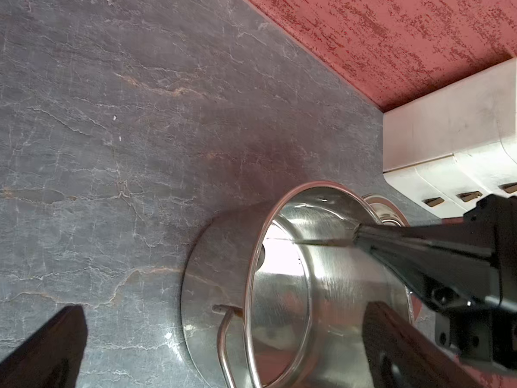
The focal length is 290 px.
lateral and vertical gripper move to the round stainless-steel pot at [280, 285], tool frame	right: 9.3 cm, down: 30.9 cm
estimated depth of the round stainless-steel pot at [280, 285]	47.8 cm
